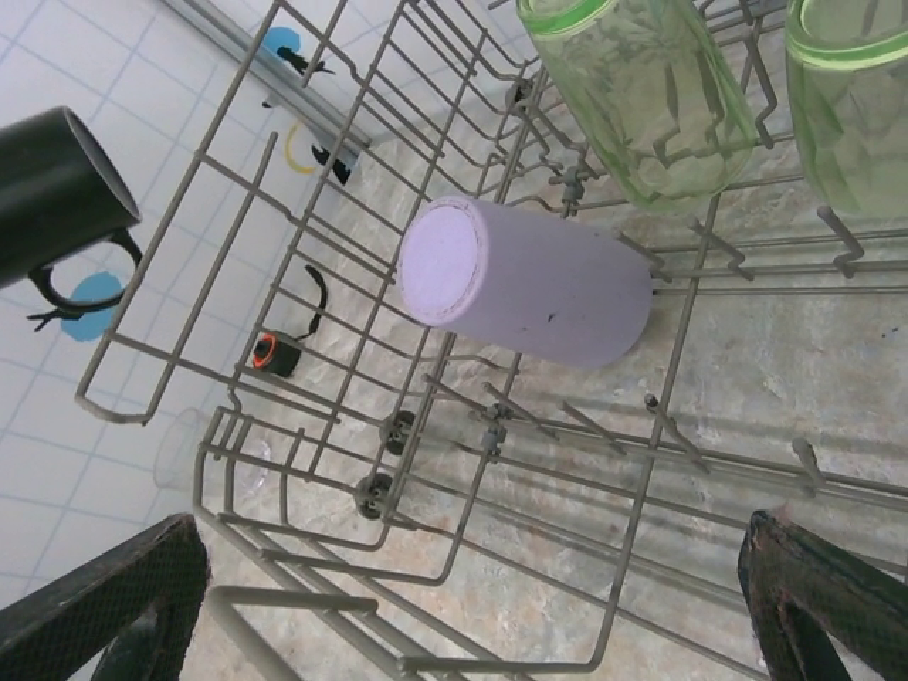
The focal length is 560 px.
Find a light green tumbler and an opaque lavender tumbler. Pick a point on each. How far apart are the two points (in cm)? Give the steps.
Light green tumbler: at (639, 70), depth ~ 24.8 cm
Opaque lavender tumbler: at (536, 284), depth ~ 25.3 cm
Offset across the image ~ 10.6 cm
Depth offset = 25.3 - 24.8 = 0.5 cm
Straight-line distance = sqrt(offset across the image**2 + depth offset**2) = sqrt(10.6**2 + 0.5**2) = 10.6 cm
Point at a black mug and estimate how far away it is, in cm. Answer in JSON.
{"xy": [67, 202], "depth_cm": 32.8}
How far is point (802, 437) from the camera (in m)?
0.269
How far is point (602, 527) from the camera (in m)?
0.319
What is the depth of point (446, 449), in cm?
42.8
